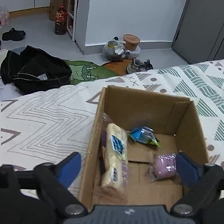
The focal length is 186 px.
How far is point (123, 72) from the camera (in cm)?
128.1
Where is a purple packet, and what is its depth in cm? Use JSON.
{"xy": [164, 165], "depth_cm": 28.6}
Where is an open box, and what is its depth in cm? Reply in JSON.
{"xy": [190, 129], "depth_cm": 29.4}
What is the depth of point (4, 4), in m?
1.60
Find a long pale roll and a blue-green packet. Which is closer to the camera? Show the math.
Long pale roll: pixel (114, 156), depth ≈ 25.9 cm
Blue-green packet: pixel (144, 135), depth ≈ 32.2 cm
Comparison: 25.9 < 32.2
Closer to the camera: long pale roll
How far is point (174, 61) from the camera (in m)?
1.64
